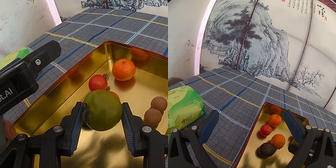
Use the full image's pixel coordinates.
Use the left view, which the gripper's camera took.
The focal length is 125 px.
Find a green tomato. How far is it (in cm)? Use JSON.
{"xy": [103, 110], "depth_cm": 10.0}
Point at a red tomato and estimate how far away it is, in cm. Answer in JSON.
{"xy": [98, 83], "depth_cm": 19.9}
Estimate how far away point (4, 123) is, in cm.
9.6
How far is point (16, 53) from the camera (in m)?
0.266
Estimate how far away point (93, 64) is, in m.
0.235
